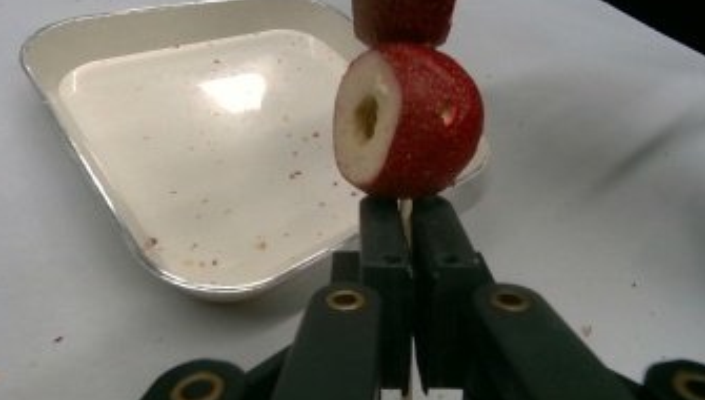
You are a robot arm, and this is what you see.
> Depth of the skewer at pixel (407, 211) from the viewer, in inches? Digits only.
3.8
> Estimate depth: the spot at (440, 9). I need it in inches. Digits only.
3.6
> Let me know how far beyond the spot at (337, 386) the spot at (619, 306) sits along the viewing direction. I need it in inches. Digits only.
4.9
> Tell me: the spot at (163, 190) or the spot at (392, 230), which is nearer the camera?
spot at (392, 230)
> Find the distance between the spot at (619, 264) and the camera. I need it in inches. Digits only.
7.6
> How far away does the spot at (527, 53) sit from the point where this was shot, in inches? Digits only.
12.4
